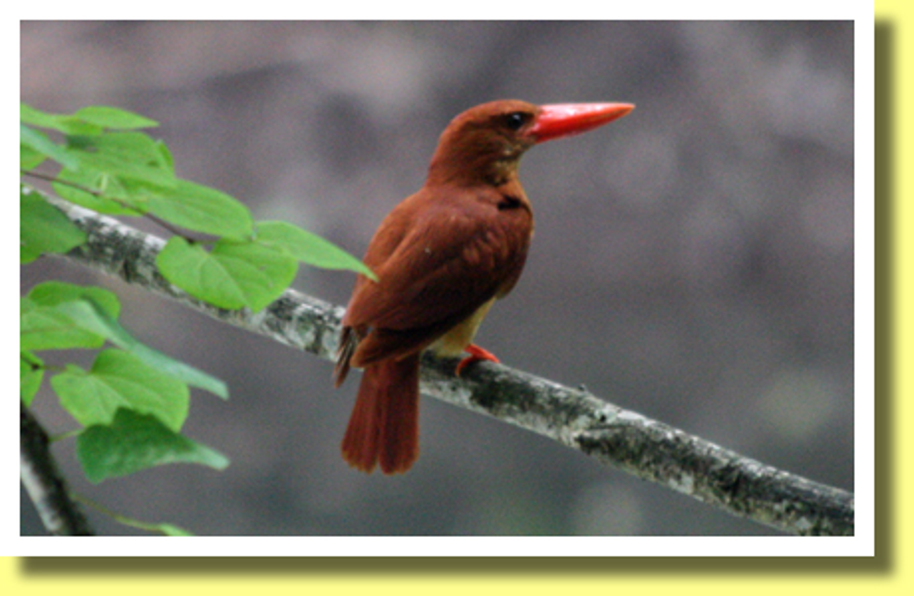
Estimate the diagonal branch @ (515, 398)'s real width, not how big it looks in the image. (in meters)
0.025 metres
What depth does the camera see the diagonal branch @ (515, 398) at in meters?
0.779 metres
